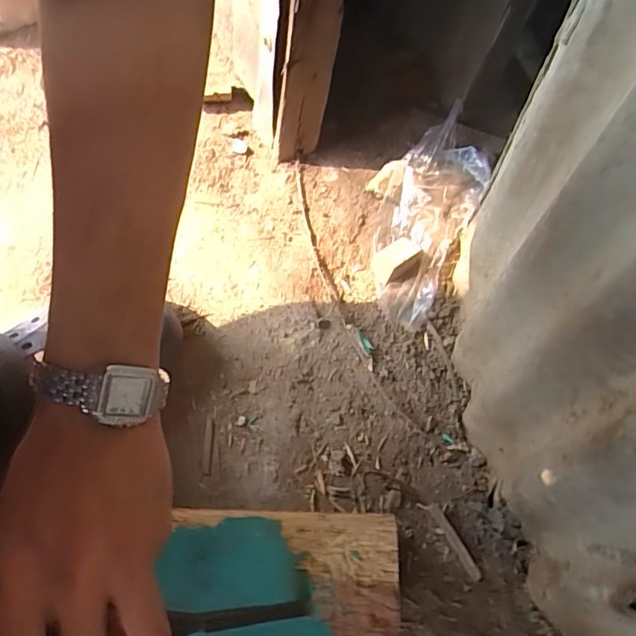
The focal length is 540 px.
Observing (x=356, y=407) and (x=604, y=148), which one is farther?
(x=356, y=407)

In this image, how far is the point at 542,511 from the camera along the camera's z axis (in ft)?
1.349

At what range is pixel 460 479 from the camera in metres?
0.503

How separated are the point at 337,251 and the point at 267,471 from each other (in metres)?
0.242

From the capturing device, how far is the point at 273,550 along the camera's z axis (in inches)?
16.07

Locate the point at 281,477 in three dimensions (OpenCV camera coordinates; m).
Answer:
(-0.033, 0.144, 0.482)

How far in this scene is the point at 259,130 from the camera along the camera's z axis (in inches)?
23.93

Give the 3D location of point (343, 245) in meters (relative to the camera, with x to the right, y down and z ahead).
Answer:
(0.028, -0.080, 0.587)

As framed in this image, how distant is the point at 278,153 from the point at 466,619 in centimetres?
49.6

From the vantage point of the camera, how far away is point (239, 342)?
1.713 ft

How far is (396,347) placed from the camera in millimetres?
554

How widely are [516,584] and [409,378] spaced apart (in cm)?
20.3

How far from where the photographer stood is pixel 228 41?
24.89 inches

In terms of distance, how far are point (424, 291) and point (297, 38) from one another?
0.269 meters

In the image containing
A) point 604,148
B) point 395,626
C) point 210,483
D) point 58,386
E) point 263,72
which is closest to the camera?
point 58,386

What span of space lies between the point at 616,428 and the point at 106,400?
27.6 cm

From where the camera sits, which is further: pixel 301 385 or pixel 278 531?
pixel 301 385

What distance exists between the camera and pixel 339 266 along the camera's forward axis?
580 mm

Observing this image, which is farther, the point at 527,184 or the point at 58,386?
the point at 527,184

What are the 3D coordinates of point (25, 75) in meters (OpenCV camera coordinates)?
(-0.351, -0.291, 0.642)

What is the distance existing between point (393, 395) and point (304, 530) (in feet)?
0.549

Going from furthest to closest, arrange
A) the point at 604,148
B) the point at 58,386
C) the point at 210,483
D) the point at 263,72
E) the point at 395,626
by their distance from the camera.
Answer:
the point at 263,72, the point at 210,483, the point at 395,626, the point at 604,148, the point at 58,386

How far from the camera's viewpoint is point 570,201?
329 mm
